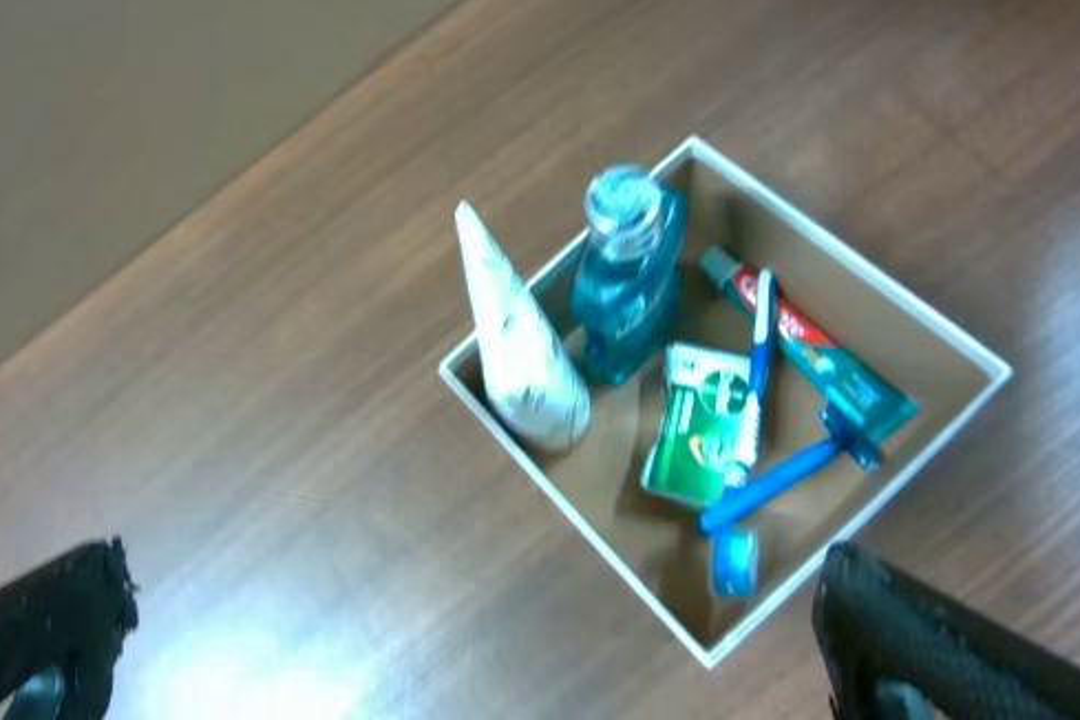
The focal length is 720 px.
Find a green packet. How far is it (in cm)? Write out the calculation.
Location: (707, 374)
Edges: (681, 502), (712, 349)
Span in the image = √((712 − 681)² + (502 − 349)²) = 156 px
Real span ≈ 9.1 cm
Depth = focal length × real span / span in the image = 720 × 9.1 / 156 = 42.0 cm
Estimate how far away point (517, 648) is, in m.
0.42
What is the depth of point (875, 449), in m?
0.40
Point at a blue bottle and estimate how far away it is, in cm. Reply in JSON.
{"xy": [630, 274], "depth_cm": 32.8}
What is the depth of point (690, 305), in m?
0.46
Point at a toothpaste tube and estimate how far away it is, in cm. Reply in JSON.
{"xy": [880, 409], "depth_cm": 40.2}
